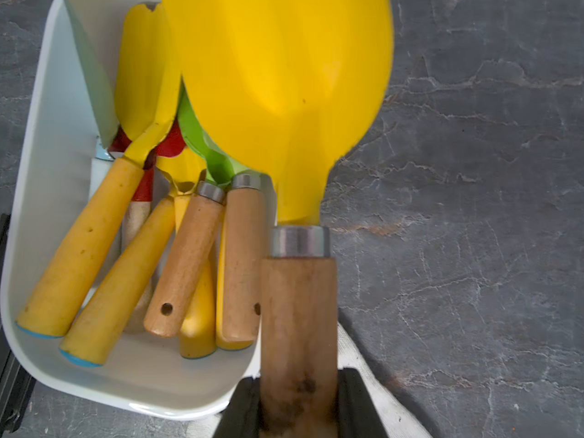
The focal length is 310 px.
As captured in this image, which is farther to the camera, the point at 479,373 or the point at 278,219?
the point at 479,373

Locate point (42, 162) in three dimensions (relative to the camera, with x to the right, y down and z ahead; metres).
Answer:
(-0.156, -0.033, 0.194)

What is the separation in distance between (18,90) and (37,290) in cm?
19.8

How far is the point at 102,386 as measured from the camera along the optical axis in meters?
0.17

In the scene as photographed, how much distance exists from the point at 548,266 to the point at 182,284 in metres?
0.24

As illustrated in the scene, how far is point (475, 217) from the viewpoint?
211 mm

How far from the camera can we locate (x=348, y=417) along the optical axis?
0.242ft

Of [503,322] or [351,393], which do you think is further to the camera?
[503,322]

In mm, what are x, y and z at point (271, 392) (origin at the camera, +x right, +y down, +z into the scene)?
(-5, 40, 76)

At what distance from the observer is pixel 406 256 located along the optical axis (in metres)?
0.21

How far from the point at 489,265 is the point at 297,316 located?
185 millimetres

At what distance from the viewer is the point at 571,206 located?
0.20 metres

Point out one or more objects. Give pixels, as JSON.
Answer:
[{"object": "yellow-bladed wooden-handled shovel", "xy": [282, 77]}]

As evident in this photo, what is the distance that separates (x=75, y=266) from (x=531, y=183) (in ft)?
0.95

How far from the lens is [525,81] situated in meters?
0.21

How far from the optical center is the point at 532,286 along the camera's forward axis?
20.3 cm

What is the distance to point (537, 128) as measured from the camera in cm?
20.8

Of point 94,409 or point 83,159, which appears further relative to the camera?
point 94,409
